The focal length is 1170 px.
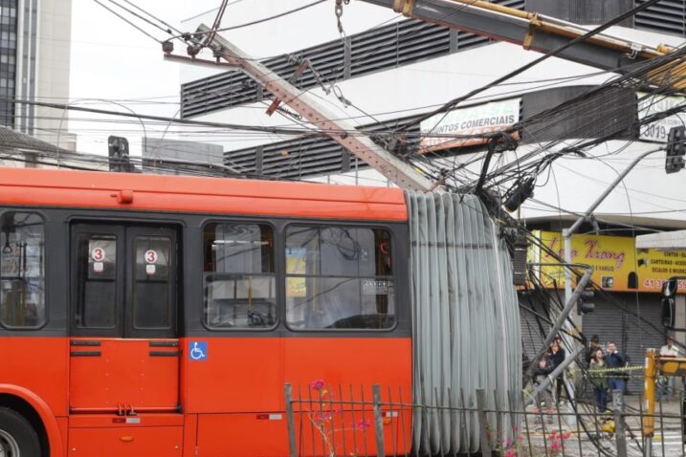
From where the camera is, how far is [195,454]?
1217cm

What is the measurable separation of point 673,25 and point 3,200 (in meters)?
26.4

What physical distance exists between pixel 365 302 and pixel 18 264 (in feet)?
12.4

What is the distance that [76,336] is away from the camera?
11921 millimetres

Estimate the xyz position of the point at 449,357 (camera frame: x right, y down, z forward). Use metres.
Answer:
(1.22, 1.47, 13.38)

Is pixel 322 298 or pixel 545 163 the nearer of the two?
pixel 322 298

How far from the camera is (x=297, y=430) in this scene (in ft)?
41.3

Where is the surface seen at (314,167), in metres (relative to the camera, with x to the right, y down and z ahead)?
(-0.98, -2.07, 39.95)

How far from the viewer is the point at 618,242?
34509 mm

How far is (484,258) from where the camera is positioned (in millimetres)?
13865

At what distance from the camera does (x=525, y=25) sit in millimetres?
17696

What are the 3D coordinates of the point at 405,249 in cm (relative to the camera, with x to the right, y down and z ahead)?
(71, 24, 1338)

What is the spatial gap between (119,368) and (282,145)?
29.5 metres

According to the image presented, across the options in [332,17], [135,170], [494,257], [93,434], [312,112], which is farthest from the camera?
[332,17]

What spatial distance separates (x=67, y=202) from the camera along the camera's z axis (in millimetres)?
12076

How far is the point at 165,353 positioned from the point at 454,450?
3422 millimetres

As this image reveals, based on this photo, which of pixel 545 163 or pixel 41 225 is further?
pixel 545 163

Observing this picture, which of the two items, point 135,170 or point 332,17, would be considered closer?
point 135,170

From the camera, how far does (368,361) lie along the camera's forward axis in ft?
42.5

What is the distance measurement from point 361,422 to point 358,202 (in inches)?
98.2

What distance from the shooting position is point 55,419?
11618 millimetres

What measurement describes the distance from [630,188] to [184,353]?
23.1 meters

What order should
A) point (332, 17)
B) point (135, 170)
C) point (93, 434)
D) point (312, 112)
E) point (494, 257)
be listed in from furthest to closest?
1. point (332, 17)
2. point (135, 170)
3. point (312, 112)
4. point (494, 257)
5. point (93, 434)
